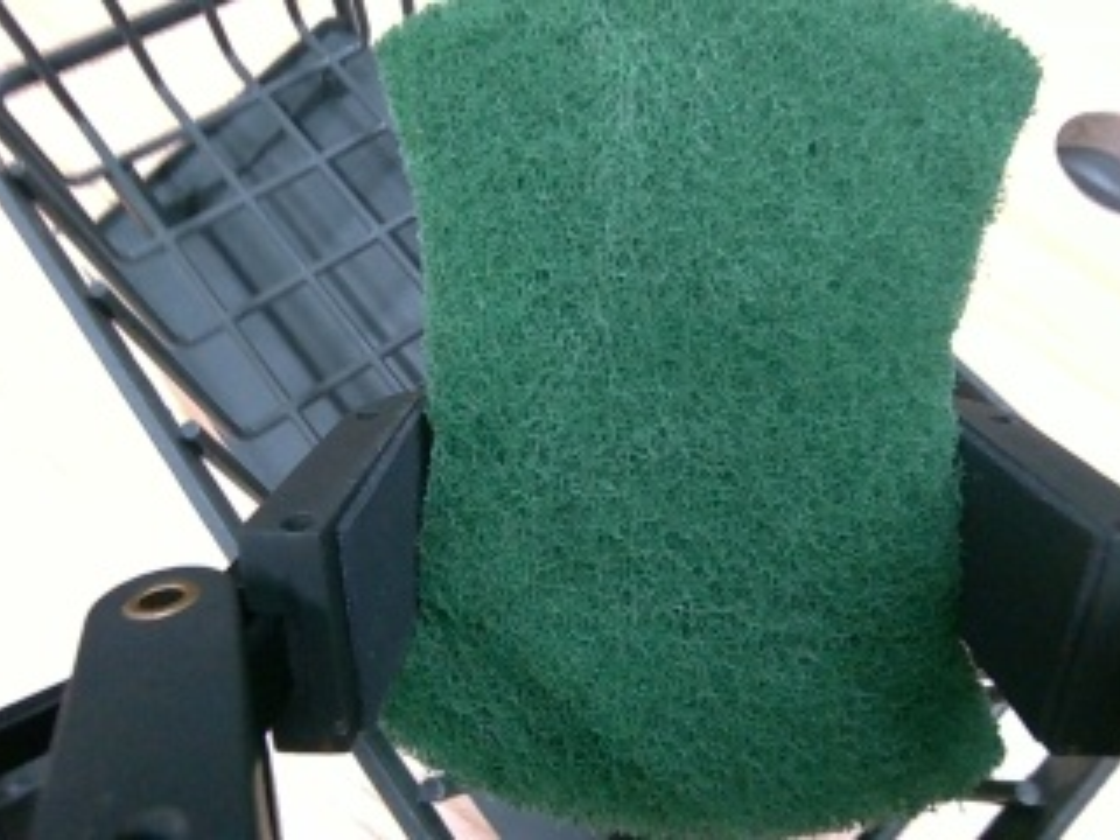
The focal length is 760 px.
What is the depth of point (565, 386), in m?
0.08
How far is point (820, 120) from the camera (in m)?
0.08
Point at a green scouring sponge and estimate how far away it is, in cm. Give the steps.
Location: (708, 166)
Edge pixels: (432, 418), (953, 418)
Size in pixels = 953 − 432 = 521 px
Actual size ≈ 5.9 cm
Depth = focal length × actual size / size in pixels = 760 × 5.9 / 521 = 8.6 cm
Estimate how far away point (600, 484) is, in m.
0.08
